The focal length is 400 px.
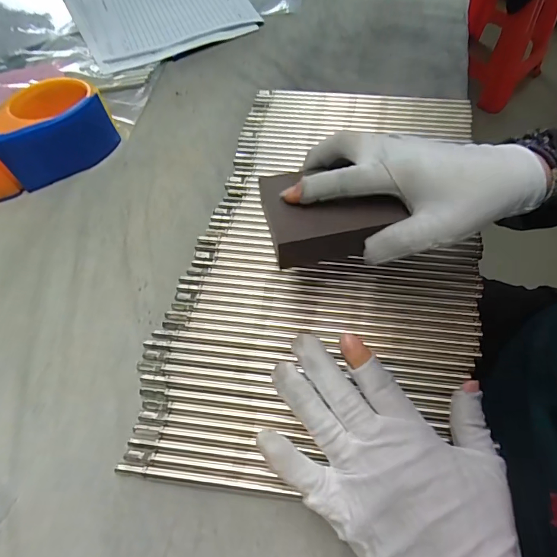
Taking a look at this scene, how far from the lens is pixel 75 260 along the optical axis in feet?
1.20

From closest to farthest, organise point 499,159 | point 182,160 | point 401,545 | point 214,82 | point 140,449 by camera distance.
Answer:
point 401,545 → point 499,159 → point 140,449 → point 182,160 → point 214,82

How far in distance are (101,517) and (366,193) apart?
25.8cm

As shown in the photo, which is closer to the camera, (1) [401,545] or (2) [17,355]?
(1) [401,545]

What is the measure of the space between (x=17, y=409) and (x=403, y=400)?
26.3cm

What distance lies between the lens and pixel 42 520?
0.27 meters

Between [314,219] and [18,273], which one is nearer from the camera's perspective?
[314,219]

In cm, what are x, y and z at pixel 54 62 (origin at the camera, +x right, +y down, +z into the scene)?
(-27.7, -27.2, 50.1)

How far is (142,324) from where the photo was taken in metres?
0.33

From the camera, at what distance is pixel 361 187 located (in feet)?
0.77

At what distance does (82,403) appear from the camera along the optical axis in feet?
0.99

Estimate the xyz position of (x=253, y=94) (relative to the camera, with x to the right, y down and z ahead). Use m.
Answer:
(-0.028, -0.216, 0.448)

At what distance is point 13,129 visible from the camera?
14.98 inches

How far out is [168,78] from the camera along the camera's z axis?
18.89 inches

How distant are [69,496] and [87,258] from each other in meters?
0.18

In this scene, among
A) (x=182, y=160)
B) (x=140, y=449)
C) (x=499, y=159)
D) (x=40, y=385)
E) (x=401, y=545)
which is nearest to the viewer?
(x=401, y=545)

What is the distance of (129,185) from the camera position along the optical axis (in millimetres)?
400

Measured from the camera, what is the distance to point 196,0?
534 millimetres

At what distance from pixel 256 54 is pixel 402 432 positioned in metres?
0.47

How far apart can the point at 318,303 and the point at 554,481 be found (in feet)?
0.59

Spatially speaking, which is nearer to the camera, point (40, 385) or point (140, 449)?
point (140, 449)

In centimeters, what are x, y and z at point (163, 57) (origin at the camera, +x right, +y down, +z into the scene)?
(-14.4, -28.2, 49.2)

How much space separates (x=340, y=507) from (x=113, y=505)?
5.73 inches
